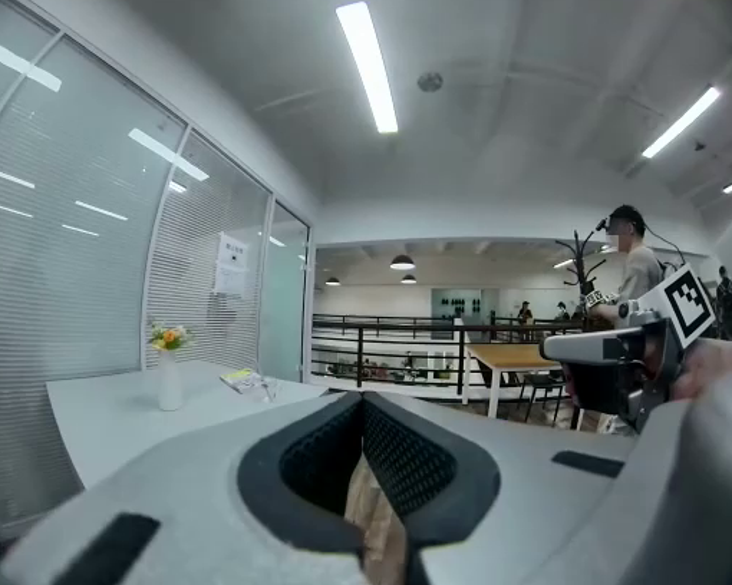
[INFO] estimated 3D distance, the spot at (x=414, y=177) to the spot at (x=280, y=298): 2.5 m
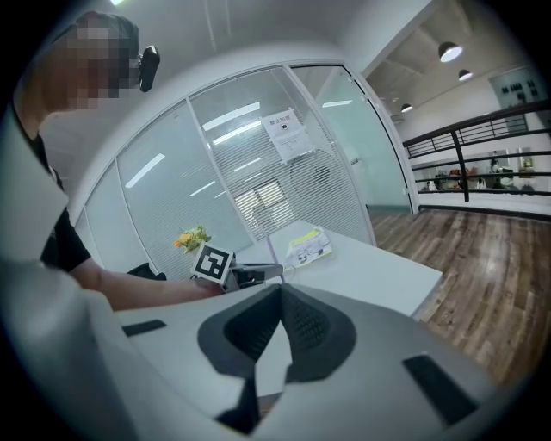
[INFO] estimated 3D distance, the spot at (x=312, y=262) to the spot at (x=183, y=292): 0.4 m
